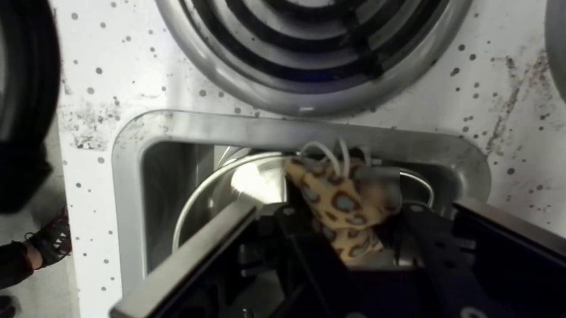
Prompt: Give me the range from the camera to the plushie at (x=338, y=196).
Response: Estimated at 13.0 cm.

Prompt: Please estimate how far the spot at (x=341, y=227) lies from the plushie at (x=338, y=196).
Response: roughly 1.2 cm

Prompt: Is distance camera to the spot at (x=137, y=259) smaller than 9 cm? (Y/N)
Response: N

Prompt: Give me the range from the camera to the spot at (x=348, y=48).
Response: Roughly 14.2 cm from the viewpoint.

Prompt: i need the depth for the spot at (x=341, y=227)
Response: That's 12.7 cm.

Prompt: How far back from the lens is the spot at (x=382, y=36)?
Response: 14.0 cm.

